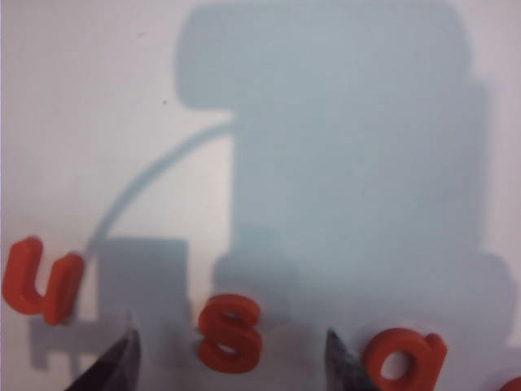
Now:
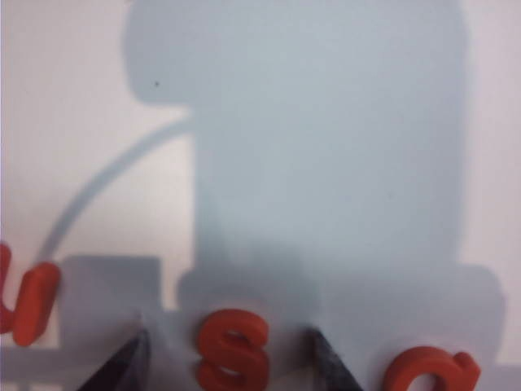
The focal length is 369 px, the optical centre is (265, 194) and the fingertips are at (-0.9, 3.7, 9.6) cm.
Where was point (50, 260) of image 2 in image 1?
[76, 250]
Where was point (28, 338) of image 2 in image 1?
[55, 318]
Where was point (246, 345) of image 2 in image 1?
[240, 325]
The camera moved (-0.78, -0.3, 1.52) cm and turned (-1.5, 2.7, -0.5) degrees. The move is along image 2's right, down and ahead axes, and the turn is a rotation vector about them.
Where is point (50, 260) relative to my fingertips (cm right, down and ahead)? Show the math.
In image 1: (76, 250)
Lens distortion: small
Without the rotation = (76, 250) rotated by (1.5, -2.7, 0.5) degrees = (54, 240)
Parallax in y = 240 - 260 = -20 px
Pixels from centre = 240 - 194 = 46 px
Depth = (focal length * move down - pixels from centre * move ahead) / parallax = (369 * (-0.3) - 46 * 1.52) / (-20) = (-110.7 - 69.92) / (-20) = -180.62 / (-20) = 9.0 cm
Right of the camera = (x - centre x) * depth / focal length = (50 - 265) * 9.0 / 369 = -5.2 cm
Down from the camera = (y - centre y) * depth / focal length = (260 - 194) * 9.0 / 369 = 1.6 cm
Offset = (right, down, depth) - fingertips = (-5.2, 1.6, 9.0) - (-0.9, 3.7, 9.6) = (-4.3, -2.1, -0.6) cm
Would closing now pinch that exact spot? no
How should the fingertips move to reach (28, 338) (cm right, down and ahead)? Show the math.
In image 1: (55, 318)
Lens distortion: small
Without the rotation = (55, 318) rotated by (1.5, -2.7, 0.5) degrees = (32, 309)
Parallax in y = 309 - 338 = -29 px
Pixels from centre = 309 - 194 = 115 px
Depth = (focal length * move down - pixels from centre * move ahead) / parallax = (369 * (-0.3) - 115 * 1.52) / (-29) = (-110.7 - 174.8) / (-29) = -285.5 / (-29) = 9.8 cm
Right of the camera = (x - centre x) * depth / focal length = (28 - 265) * 9.8 / 369 = -6.3 cm
Down from the camera = (y - centre y) * depth / focal length = (338 - 194) * 9.8 / 369 = 3.8 cm
Offset = (right, down, depth) - fingertips = (-6.3, 3.8, 9.8) - (-0.9, 3.7, 9.6) = (-5.4, 0.1, 0.2) cm
Would closing now pinch that exact spot? no
